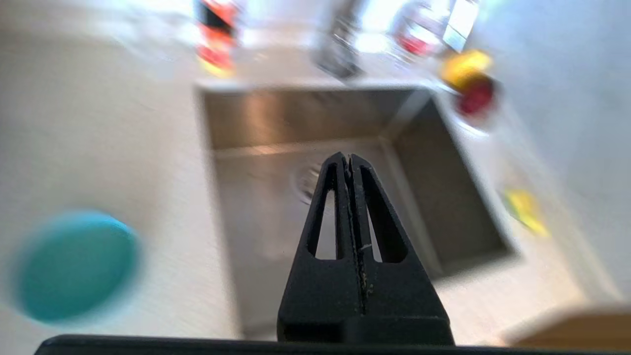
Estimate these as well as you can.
- What's the camera depth reading for the teal bowl @ (74, 263)?
- about 36cm
- What's the camera depth reading for the point at (215, 233)?
- about 43cm
- What's the camera depth reading for the point at (116, 307)?
- about 36cm
- What's the camera depth reading for the point at (121, 100)?
- about 49cm
- What's the camera depth reading for the point at (576, 257)?
- about 59cm
- What's the camera depth reading for the point at (165, 131)?
- about 48cm
- please estimate depth for the point at (22, 313)
- about 34cm
- distance from camera to the point at (83, 87)?
- about 48cm
